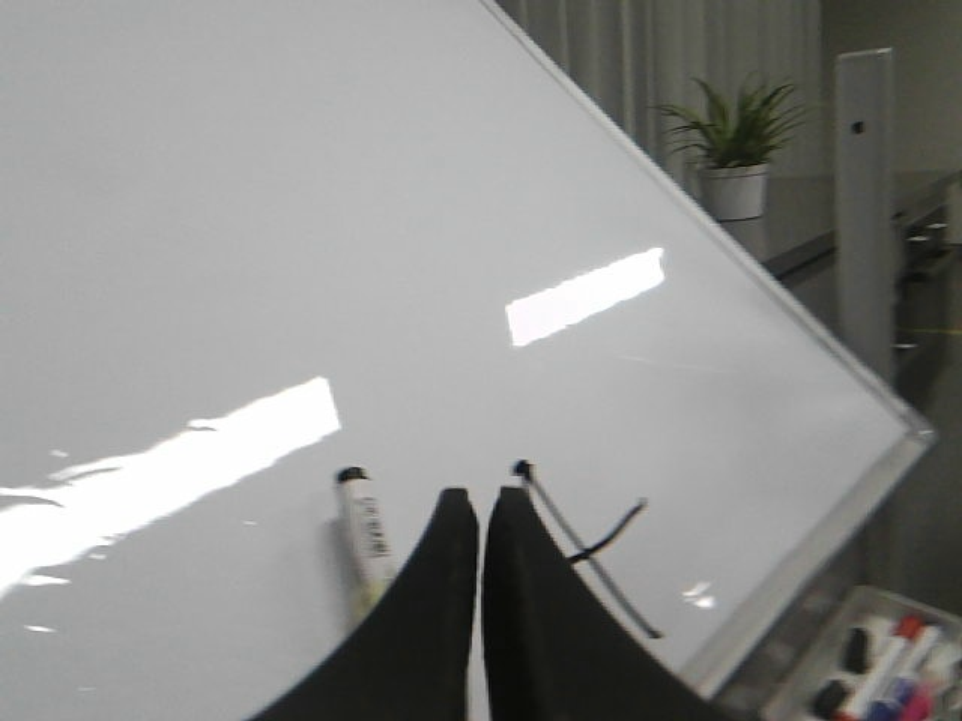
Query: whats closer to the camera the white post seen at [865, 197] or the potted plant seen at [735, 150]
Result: the white post
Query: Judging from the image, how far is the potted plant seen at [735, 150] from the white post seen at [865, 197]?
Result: 1388 mm
